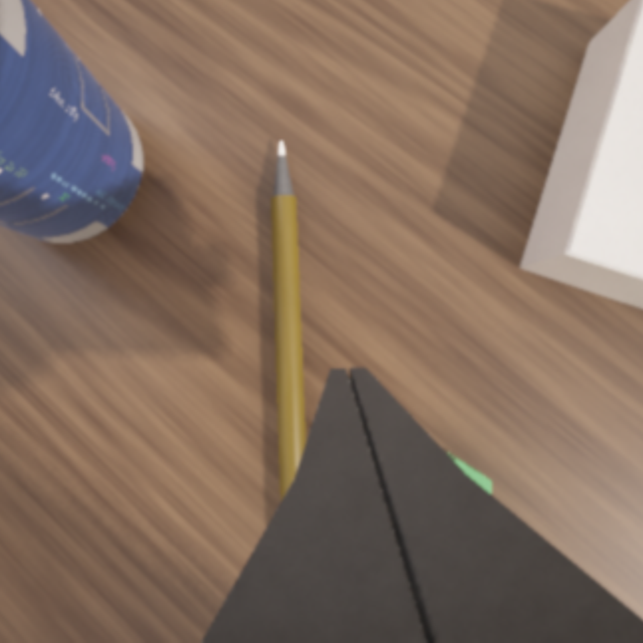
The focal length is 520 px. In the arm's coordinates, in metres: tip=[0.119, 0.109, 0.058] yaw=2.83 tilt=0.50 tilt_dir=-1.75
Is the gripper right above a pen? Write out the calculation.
Pen: at (287, 325)
Spot straight below the gripper: (336, 364)
Gap right in the picture ~ -0.015 m
Gap up in the picture ~ 0.013 m
Picture right, in the arm's axes = (cos(yaw), sin(yaw)) = (cos(2.83), sin(2.83)) = (-0.952, 0.307)
Picture up, in the arm's axes = (-sin(yaw), cos(yaw)) = (-0.307, -0.952)
Move = gap right * picture right + gap up * picture up = -0.015 * (-0.952, 0.307) + 0.013 * (-0.307, -0.952) = (0.010, -0.017) m
Target = tip + move = (0.119, 0.109) + (0.010, -0.017) = (0.129, 0.092) m
Length of the move = sqrt(0.010**2 + (-0.017)**2) = 0.01972 m
Lined up (within 0.02 m)? 0.01972 < 0.02, so yes
